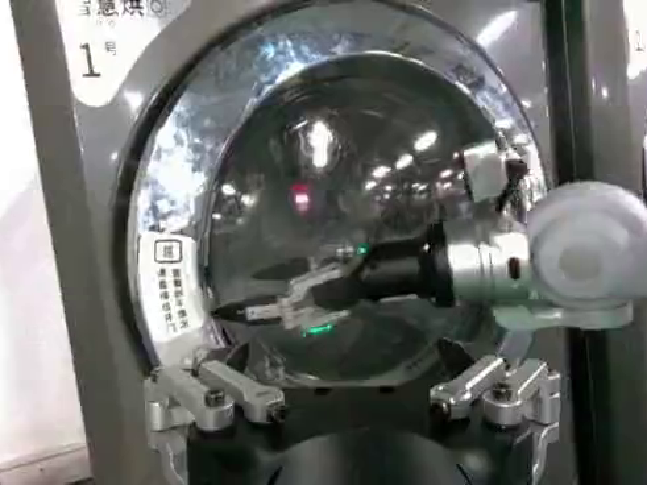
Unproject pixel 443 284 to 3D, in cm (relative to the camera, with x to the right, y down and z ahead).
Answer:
(8.7, 3.0, 31.5)

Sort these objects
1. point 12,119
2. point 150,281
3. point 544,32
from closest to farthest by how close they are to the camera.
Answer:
point 150,281 → point 544,32 → point 12,119

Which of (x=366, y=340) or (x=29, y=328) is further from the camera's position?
(x=29, y=328)

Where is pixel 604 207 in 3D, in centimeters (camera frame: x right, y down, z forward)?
(18.7, -2.3, 28.8)

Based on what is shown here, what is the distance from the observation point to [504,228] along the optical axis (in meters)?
0.308

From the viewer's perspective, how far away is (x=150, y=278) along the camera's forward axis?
417 mm

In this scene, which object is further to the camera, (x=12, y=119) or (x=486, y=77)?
(x=12, y=119)

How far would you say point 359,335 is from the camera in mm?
502

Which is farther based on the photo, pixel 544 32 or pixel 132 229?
pixel 544 32

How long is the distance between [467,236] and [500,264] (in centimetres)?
2.9

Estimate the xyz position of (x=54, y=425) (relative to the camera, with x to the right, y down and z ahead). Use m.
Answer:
(-0.709, 0.481, 1.138)

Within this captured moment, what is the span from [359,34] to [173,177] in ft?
0.857

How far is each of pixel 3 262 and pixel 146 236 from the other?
0.904 metres

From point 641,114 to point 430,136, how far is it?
34.6cm

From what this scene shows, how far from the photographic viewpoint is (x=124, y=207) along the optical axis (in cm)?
43.0

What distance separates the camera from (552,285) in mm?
297

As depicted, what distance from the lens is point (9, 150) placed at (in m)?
1.061

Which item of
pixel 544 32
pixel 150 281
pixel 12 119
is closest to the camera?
pixel 150 281

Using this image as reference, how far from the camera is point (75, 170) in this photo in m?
0.417

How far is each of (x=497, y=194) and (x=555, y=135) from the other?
1.351 feet

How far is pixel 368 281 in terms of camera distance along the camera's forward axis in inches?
12.87

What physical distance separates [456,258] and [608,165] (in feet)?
1.520

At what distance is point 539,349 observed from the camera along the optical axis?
2.072 ft
